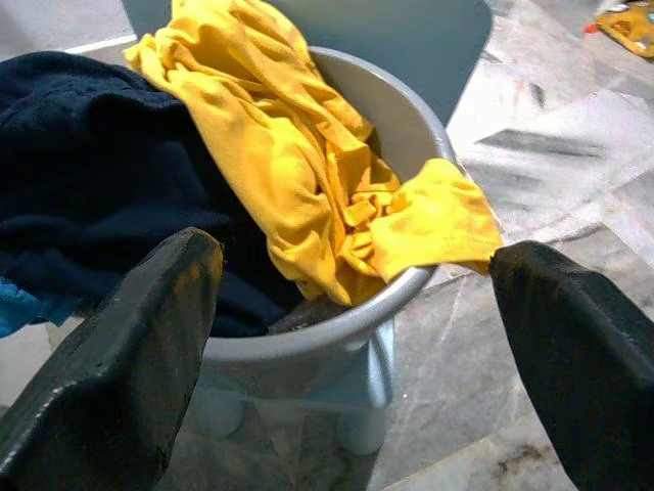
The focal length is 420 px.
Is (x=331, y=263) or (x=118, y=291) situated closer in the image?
(x=118, y=291)

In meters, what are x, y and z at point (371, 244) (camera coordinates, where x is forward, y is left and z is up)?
(0.360, -0.040, -0.002)

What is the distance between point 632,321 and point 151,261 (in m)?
0.084

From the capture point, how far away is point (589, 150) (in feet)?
3.771

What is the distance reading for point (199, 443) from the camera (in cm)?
73.5

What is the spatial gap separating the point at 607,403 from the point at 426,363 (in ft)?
2.640

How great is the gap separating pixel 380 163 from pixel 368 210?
0.073 metres

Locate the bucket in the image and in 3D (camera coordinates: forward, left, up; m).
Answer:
[408, 118], at (0.379, -0.076, 0.115)

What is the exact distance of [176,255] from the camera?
0.084 m

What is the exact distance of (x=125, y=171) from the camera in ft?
0.805

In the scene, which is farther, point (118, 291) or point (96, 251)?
point (96, 251)

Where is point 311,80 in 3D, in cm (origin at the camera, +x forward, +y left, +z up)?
(37.9, 1.3, 14.9)

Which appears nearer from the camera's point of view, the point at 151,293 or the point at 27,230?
the point at 151,293

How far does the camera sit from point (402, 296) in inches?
10.55

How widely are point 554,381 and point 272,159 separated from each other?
0.833 ft

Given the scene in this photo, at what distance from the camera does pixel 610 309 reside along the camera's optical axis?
0.067 meters

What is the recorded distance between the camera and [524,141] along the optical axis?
45.78 inches

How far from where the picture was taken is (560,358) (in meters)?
0.074
